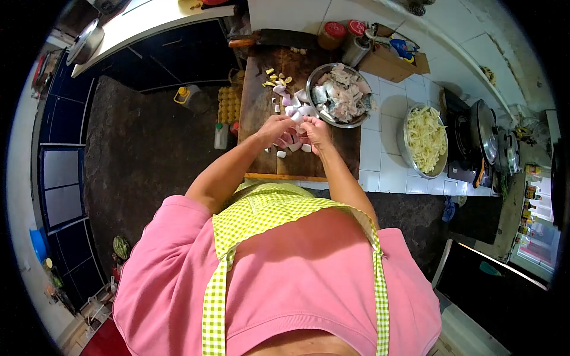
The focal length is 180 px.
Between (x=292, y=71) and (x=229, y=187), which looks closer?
(x=229, y=187)

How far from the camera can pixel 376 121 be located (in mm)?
604

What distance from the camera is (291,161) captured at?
55.7 centimetres

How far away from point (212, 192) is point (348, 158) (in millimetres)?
436

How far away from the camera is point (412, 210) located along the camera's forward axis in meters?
1.452

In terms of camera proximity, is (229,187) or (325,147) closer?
(229,187)

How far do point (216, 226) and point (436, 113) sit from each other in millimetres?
834

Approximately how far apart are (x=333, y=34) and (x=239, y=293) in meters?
0.676

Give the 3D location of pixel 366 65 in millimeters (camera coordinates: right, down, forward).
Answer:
(291, -433, 513)

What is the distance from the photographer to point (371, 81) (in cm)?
58.3

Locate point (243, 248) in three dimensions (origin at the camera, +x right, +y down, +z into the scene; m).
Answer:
(-0.047, 0.069, 0.184)

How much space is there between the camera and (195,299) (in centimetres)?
12.3

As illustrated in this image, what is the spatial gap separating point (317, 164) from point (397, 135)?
377mm

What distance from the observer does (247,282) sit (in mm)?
149

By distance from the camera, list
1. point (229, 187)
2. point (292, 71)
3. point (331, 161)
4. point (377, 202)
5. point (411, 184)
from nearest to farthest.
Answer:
point (229, 187)
point (331, 161)
point (292, 71)
point (411, 184)
point (377, 202)

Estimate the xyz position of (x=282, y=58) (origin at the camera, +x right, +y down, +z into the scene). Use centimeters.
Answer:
(-1.5, -43.4, 51.7)

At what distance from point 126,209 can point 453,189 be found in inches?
104.89

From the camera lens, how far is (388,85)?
0.586 metres

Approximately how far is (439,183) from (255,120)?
35.88 inches

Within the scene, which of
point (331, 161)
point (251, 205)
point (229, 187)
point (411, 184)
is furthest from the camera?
point (411, 184)

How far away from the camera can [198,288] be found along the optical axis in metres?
0.133

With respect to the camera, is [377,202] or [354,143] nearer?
[354,143]

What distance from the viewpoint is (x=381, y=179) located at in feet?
2.078
